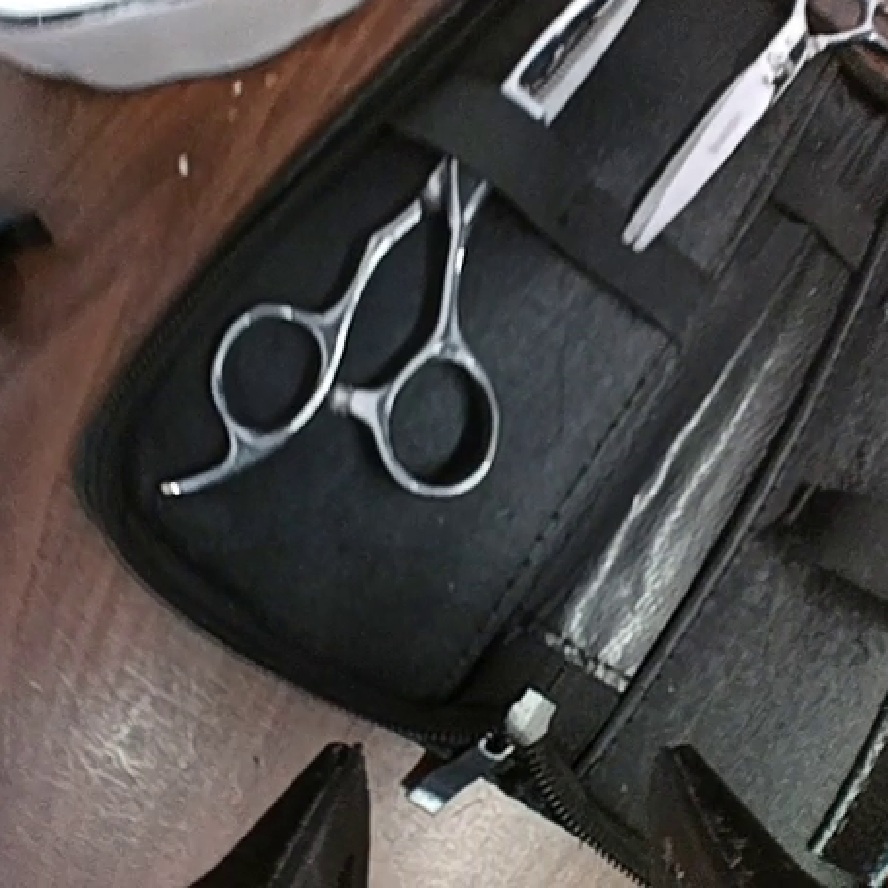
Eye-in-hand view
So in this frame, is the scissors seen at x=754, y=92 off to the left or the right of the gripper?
right

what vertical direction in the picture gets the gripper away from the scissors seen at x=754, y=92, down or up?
down

